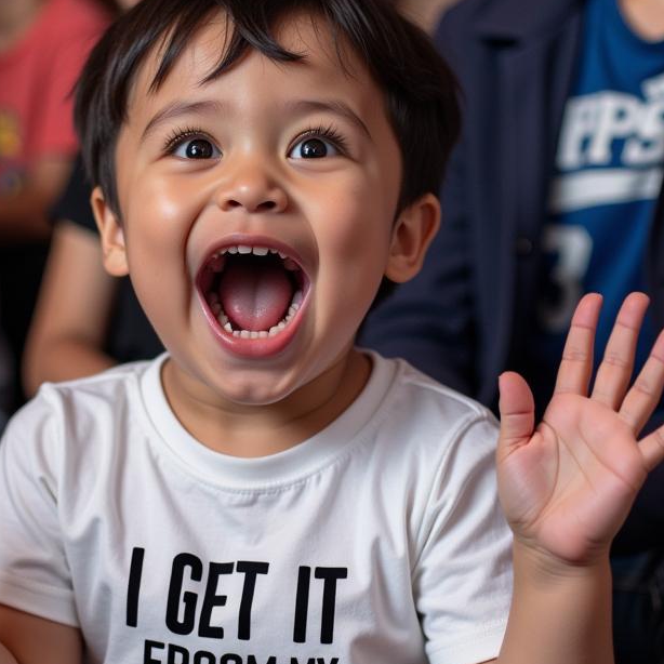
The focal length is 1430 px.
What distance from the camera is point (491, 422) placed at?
0.97 metres

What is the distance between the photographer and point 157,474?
935 millimetres

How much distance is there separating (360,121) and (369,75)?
0.04 metres

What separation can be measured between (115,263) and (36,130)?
1.60 m

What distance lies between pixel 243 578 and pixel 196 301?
0.18 meters

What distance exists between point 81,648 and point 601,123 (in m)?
0.74

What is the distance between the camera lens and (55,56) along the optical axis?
8.43ft

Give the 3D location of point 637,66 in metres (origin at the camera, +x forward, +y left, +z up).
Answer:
(1.40, -0.29, 0.25)

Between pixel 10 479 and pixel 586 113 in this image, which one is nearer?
pixel 10 479

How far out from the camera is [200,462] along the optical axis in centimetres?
93

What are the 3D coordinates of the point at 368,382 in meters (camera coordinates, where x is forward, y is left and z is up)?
(0.98, -0.02, -0.03)

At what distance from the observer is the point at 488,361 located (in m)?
1.34

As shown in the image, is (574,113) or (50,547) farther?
(574,113)

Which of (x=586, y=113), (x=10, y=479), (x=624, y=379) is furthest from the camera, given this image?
(x=586, y=113)

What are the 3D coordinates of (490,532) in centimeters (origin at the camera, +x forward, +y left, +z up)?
(90, -10, -13)

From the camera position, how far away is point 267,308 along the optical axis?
911 millimetres

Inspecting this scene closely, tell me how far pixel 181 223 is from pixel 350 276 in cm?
11

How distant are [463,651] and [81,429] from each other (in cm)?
30

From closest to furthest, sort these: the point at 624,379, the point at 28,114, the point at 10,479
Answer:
the point at 624,379, the point at 10,479, the point at 28,114

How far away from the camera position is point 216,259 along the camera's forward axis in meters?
0.89

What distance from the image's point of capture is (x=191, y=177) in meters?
0.88

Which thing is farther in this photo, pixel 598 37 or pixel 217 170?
pixel 598 37

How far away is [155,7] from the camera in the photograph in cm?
95
